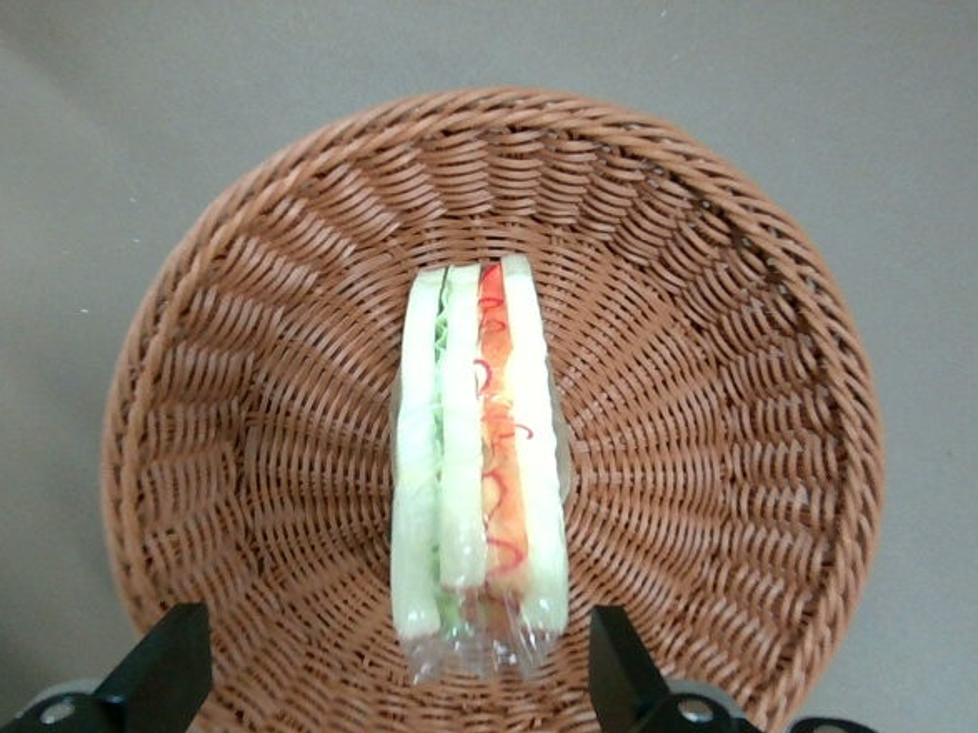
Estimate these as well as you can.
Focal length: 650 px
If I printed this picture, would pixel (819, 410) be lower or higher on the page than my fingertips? higher
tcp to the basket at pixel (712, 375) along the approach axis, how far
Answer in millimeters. 128 millimeters
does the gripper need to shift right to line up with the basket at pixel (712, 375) yes
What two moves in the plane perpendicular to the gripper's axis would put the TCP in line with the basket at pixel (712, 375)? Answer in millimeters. right: 127 millimeters, up: 46 millimeters
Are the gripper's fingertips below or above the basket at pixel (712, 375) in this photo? below
